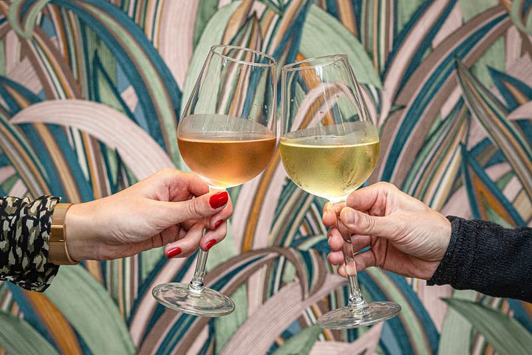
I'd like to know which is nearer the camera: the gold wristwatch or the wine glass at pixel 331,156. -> the wine glass
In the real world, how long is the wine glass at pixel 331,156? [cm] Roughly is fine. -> 21cm
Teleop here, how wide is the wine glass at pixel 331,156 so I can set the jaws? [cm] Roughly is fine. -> 7cm
